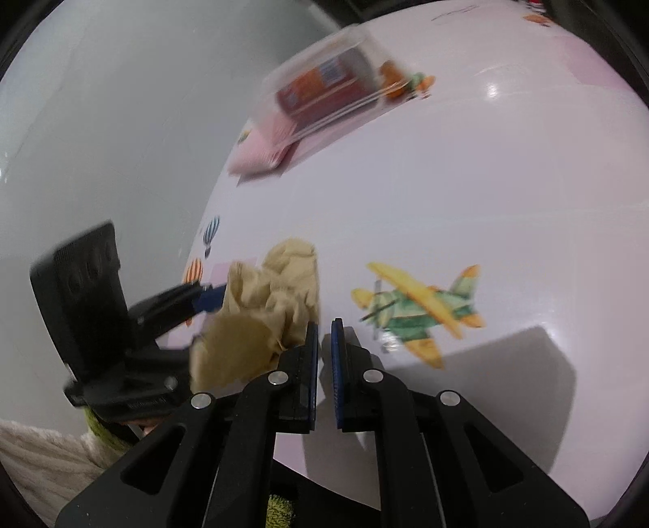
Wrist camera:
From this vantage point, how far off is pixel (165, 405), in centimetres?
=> 8.9cm
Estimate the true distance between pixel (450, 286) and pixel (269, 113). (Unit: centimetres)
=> 24.2cm
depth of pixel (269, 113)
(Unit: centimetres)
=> 22.6cm
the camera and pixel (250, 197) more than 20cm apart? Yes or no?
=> yes
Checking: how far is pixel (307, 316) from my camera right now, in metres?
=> 0.145m
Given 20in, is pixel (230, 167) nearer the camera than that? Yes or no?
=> yes
